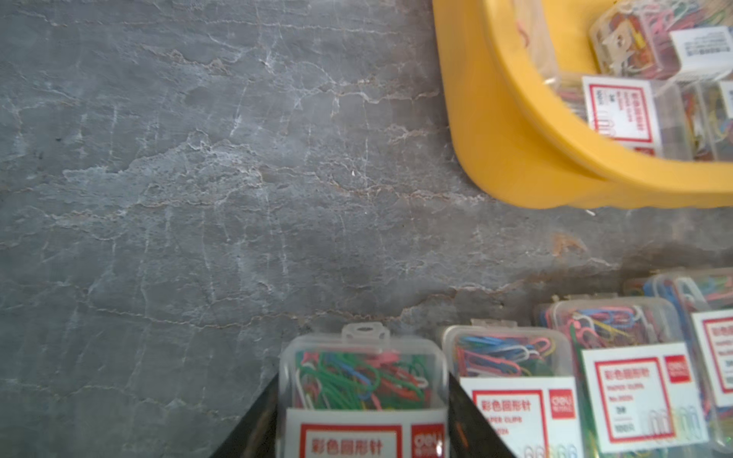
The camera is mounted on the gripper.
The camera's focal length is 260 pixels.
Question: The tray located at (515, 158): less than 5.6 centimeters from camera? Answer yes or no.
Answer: No.

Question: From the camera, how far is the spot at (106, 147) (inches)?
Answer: It's about 5.2 inches away.

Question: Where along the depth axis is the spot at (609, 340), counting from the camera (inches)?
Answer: I'd estimate 4.3 inches.

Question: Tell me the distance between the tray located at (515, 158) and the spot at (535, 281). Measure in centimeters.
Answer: Just about 7.3 centimeters.

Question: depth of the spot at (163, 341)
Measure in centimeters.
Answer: Looks like 11.8 centimeters.

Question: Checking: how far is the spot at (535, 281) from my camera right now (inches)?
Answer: Around 5.4 inches.

